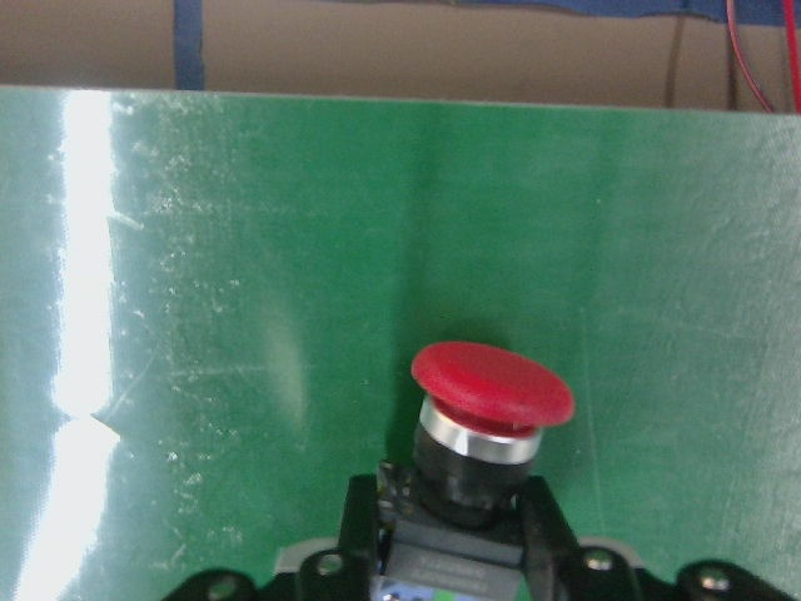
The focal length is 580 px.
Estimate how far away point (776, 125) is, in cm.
14.5
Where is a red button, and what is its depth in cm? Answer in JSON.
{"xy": [493, 391], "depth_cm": 13.2}
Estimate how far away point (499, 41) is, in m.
0.20
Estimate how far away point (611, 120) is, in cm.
14.4
